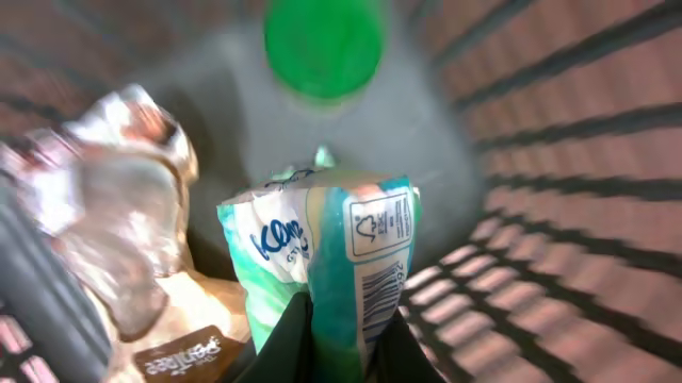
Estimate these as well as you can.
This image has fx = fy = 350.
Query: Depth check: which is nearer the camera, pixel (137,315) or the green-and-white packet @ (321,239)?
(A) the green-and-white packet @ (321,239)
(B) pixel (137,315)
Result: (A)
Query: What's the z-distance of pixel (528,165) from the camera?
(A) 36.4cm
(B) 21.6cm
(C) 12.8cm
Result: (B)
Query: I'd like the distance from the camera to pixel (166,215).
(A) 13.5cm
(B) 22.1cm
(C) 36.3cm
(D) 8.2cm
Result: (B)
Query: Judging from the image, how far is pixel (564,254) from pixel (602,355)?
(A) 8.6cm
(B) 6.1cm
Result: (B)
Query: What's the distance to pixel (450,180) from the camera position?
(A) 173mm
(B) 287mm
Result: (B)
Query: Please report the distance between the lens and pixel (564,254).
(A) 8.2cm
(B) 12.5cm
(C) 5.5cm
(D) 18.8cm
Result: (D)
